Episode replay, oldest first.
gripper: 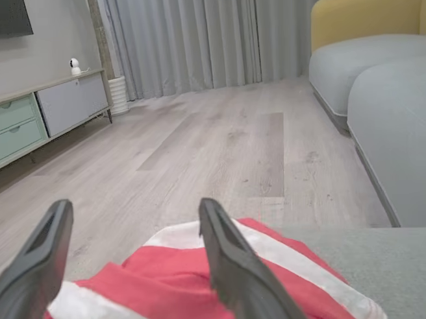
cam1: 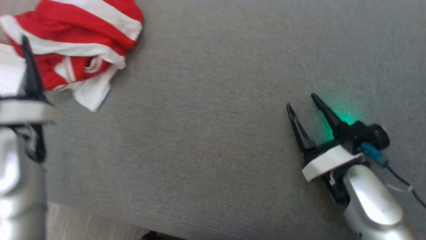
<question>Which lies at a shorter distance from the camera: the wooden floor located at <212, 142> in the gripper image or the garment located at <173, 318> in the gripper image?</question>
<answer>garment</answer>
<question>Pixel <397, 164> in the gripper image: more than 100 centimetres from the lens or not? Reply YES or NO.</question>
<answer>NO</answer>
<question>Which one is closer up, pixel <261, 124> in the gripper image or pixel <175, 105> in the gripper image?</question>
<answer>pixel <261, 124> in the gripper image</answer>
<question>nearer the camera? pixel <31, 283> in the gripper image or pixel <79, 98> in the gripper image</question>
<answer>pixel <31, 283> in the gripper image</answer>
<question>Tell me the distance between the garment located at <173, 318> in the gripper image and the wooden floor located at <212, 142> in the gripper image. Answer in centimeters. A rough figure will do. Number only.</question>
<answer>176</answer>
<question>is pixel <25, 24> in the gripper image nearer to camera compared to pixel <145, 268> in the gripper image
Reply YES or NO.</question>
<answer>NO</answer>
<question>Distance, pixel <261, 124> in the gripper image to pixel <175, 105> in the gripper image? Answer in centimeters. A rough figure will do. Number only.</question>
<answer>122</answer>
